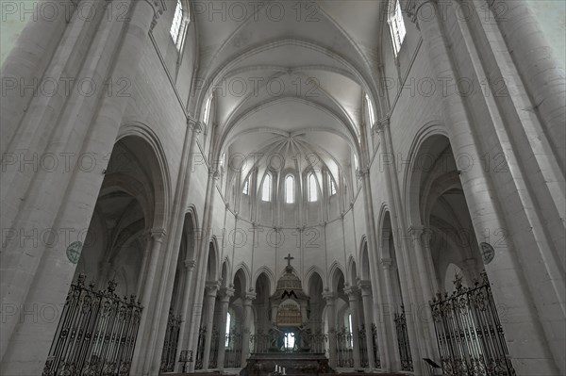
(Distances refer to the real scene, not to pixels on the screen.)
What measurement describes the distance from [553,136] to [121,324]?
32.8ft

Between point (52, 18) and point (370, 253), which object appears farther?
point (370, 253)

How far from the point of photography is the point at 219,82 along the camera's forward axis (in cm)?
1694

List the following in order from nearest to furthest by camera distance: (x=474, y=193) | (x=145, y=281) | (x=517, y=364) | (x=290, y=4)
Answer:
(x=517, y=364)
(x=474, y=193)
(x=145, y=281)
(x=290, y=4)

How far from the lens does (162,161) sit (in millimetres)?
11867

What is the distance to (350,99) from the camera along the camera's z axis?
20000 millimetres

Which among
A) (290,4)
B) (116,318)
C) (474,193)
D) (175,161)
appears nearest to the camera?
(474,193)

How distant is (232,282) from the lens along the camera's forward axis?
23188 mm

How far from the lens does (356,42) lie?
15984 mm

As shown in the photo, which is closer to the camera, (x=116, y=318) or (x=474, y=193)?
(x=474, y=193)

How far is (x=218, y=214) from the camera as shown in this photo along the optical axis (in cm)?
2105

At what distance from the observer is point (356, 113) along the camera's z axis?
20172 mm

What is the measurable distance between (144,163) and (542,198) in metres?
11.4

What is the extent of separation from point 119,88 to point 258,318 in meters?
23.8

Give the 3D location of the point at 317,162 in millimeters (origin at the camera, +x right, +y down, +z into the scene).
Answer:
(2730, -2020, 28078)

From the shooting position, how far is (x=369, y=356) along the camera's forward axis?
17.7m

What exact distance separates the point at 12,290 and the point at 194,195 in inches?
415

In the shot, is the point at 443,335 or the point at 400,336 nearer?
the point at 443,335

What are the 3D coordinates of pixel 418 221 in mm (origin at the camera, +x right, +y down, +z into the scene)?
(4536, 1138, 11867)

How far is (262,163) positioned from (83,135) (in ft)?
68.7

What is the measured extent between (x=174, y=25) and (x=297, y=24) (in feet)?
19.4

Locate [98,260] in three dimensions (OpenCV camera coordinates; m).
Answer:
(-10.07, 3.97, 19.34)

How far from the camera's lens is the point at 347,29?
1595 centimetres
